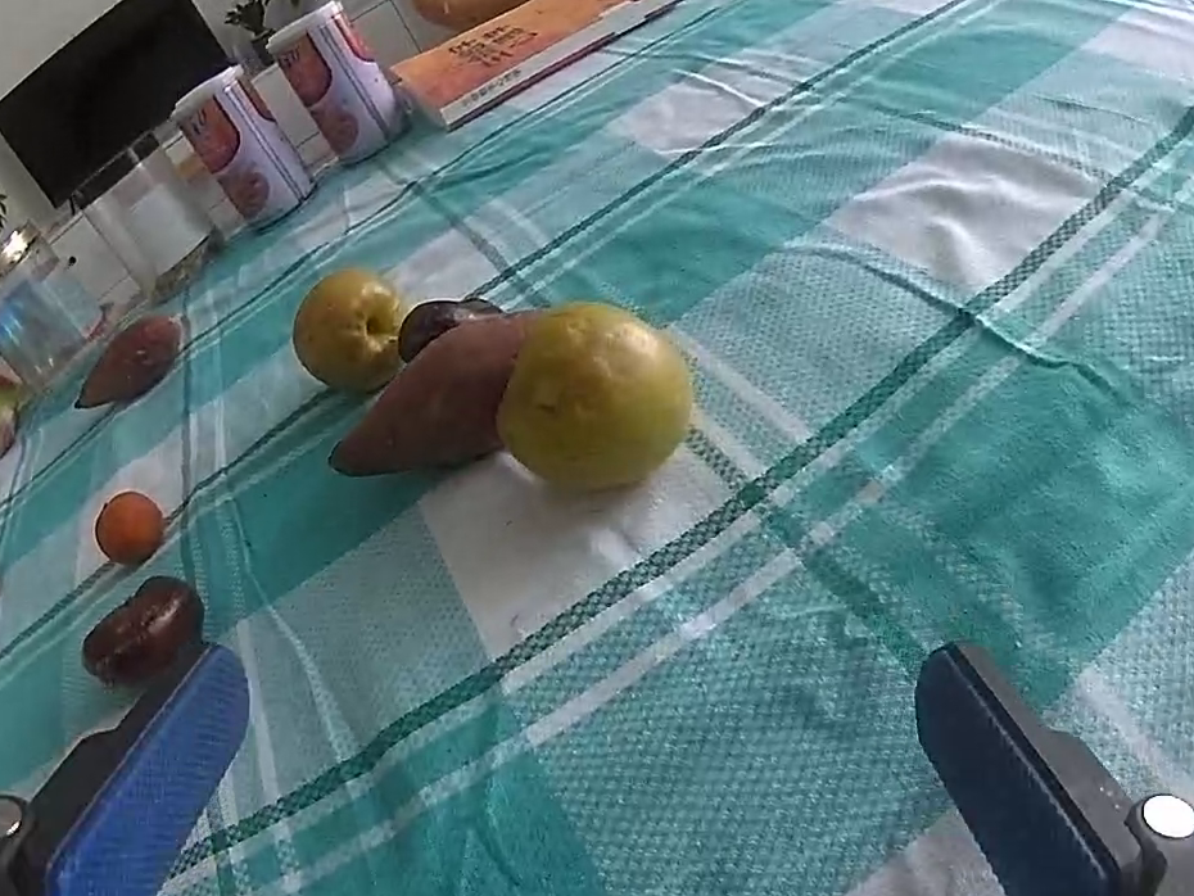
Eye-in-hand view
<question>which one is more distant the round yellow-green fruit at column 598, row 407 or the book</question>
<answer>the book</answer>
<question>how wide the round yellow-green fruit at column 598, row 407 is?</question>
<answer>0.047 meters</answer>
<question>What's the camera's distance to the small orange at column 127, row 529?</question>
<answer>0.296 meters</answer>
